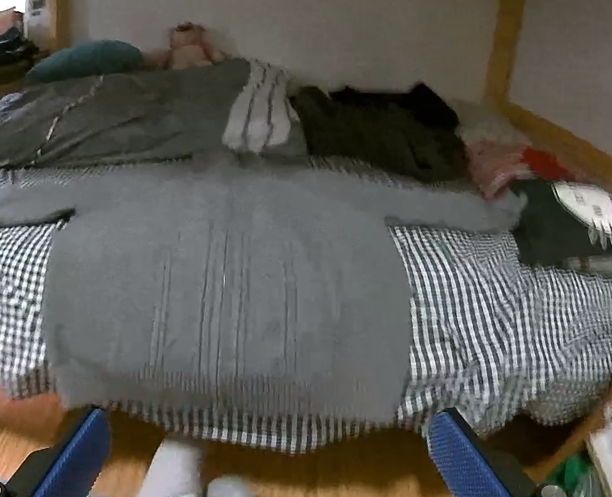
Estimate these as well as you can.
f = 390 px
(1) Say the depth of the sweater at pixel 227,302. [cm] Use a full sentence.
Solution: In this image, the depth of the sweater at pixel 227,302 is roughly 52.4 cm.
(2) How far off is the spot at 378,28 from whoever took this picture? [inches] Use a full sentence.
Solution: The spot at 378,28 has a depth from the camera of 57.9 in.
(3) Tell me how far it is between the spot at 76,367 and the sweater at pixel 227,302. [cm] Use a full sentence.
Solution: Taking depth into account, the spot at 76,367 and the sweater at pixel 227,302 are 24.4 cm apart.
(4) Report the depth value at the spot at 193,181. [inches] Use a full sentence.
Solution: The depth of the spot at 193,181 is 30.1 in.
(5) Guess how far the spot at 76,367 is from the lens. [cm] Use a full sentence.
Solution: The z-distance from the camera to the spot at 76,367 is 46.0 cm.
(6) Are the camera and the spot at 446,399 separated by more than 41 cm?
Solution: yep
